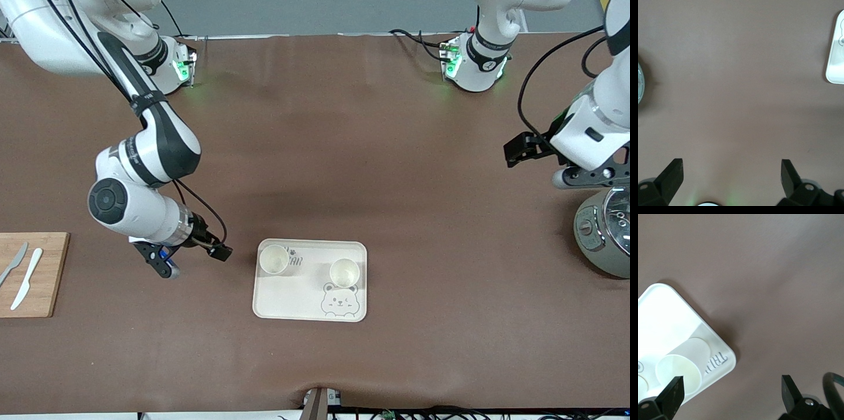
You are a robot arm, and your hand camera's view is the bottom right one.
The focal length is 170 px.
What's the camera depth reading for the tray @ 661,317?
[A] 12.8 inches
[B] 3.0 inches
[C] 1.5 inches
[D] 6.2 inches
A
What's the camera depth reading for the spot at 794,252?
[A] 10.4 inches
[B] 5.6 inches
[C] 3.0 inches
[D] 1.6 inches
A
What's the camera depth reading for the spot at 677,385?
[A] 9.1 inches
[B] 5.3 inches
B
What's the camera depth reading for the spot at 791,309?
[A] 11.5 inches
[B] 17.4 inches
A
